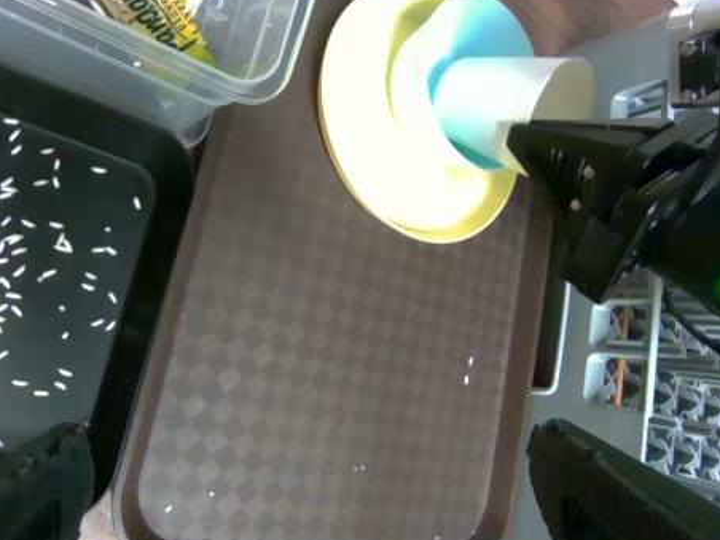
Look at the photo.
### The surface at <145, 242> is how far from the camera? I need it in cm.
Around 27.2 centimetres.

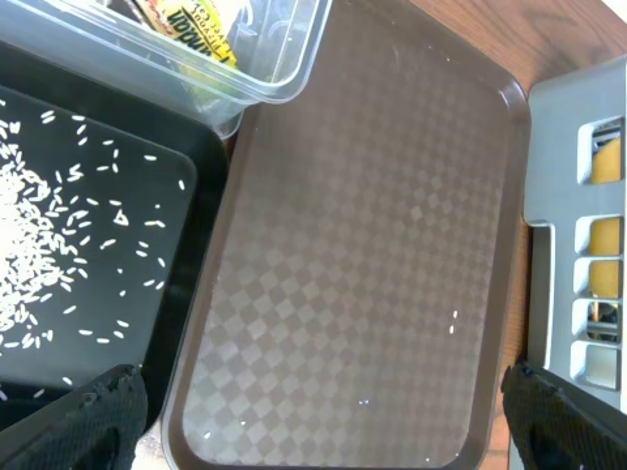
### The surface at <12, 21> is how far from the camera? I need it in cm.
Around 20.4 centimetres.

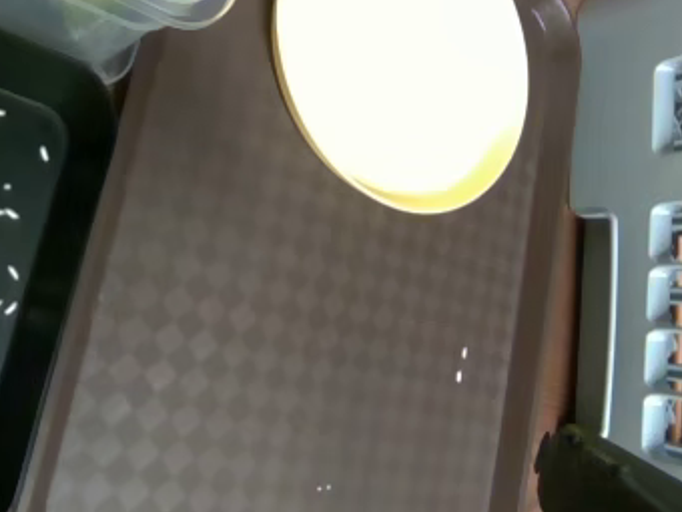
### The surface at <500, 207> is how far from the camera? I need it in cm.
Around 43.6 centimetres.

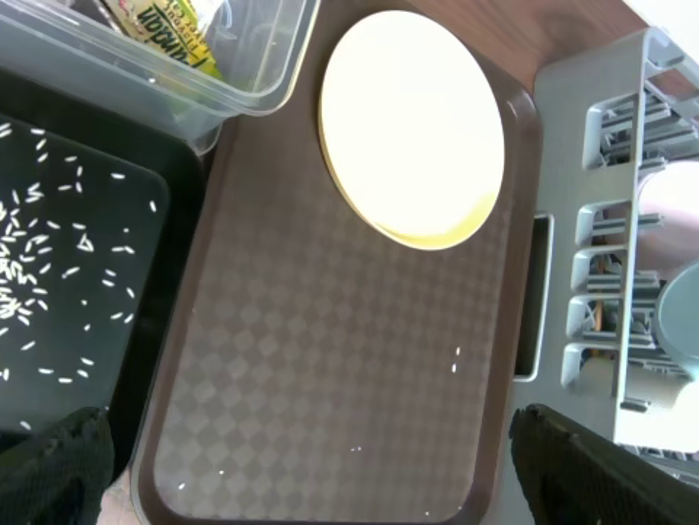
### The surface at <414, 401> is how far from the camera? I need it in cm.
Around 37.8 centimetres.

